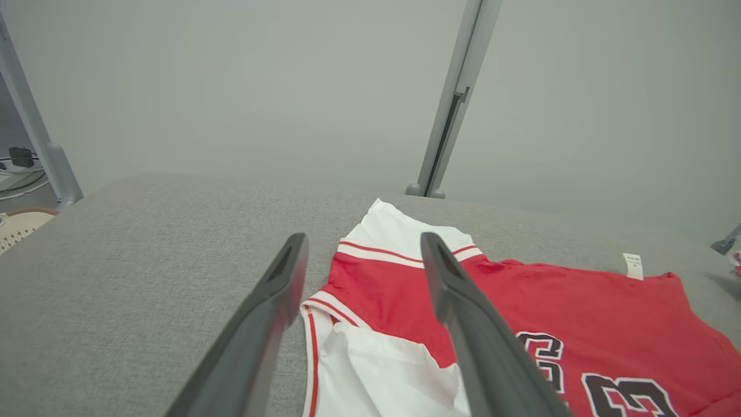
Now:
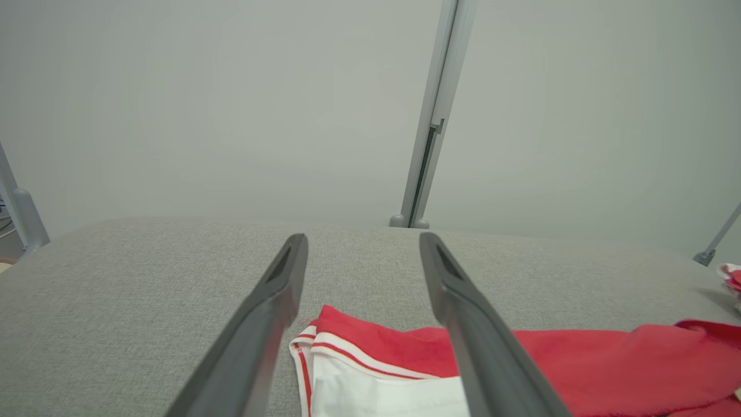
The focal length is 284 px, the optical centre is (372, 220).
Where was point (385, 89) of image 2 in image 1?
[411, 52]
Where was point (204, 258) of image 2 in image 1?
[234, 215]
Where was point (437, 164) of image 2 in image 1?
[458, 133]
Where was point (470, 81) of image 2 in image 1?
[500, 47]
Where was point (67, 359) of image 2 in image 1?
[121, 296]
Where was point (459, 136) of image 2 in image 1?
[484, 105]
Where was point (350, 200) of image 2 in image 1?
[368, 166]
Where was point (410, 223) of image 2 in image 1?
[426, 191]
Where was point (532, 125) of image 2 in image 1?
[561, 97]
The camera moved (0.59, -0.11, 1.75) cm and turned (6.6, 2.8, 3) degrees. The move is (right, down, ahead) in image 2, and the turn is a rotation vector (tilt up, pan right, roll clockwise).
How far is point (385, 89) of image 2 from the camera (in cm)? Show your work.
In image 1: (411, 52)
Lens distortion: small
Corrected for the turn = (411, 52) rotated by (-6.6, -2.8, -3) degrees = (388, 93)
Parallax in y = 93 - 89 = 4 px, too small to triangulate
Depth by eye ≈ 64.1 cm
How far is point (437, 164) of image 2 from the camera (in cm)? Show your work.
In image 1: (458, 133)
Lens distortion: small
Corrected for the turn = (458, 133) rotated by (-6.6, -2.8, -3) degrees = (437, 165)
Parallax in y = 165 - 164 = 1 px, too small to triangulate
Depth by eye ≈ 72.0 cm
